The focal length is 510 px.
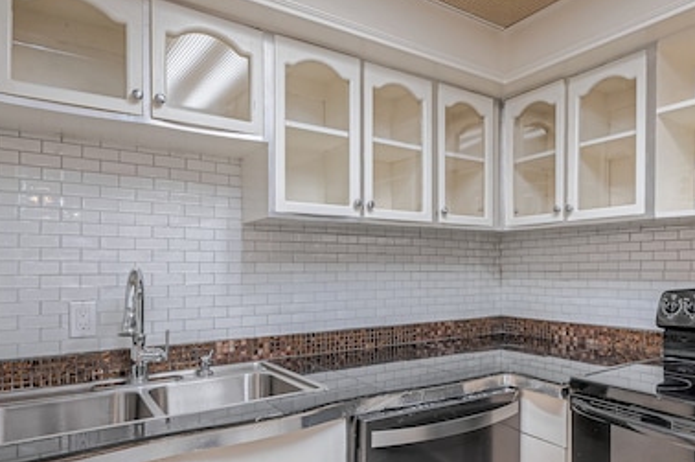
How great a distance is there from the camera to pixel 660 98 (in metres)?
1.76

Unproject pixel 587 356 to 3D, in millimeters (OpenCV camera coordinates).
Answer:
(993, 516, 1986)

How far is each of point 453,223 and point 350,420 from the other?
41.2 inches

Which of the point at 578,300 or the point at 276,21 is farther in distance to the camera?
the point at 578,300

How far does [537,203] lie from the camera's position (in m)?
2.19

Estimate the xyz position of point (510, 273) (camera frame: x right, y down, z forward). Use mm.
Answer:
(894, 232, 2709)

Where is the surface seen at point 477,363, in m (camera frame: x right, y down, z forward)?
(0.50, 0.51, 1.89)

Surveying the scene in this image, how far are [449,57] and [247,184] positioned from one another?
961 millimetres

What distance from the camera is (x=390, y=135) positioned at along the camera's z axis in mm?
2133

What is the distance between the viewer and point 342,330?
7.46 ft

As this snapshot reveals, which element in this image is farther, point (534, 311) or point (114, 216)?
point (534, 311)

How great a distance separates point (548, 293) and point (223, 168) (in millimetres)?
1626

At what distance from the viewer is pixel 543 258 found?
2.51 m

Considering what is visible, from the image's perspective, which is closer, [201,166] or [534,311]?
[201,166]

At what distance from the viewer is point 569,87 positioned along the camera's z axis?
209 centimetres

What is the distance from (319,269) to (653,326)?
1441 millimetres

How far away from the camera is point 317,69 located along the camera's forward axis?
6.51 ft

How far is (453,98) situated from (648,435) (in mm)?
1557

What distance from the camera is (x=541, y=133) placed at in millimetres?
2232

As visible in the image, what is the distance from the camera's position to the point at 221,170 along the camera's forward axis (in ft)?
6.81

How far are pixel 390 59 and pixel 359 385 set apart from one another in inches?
49.8
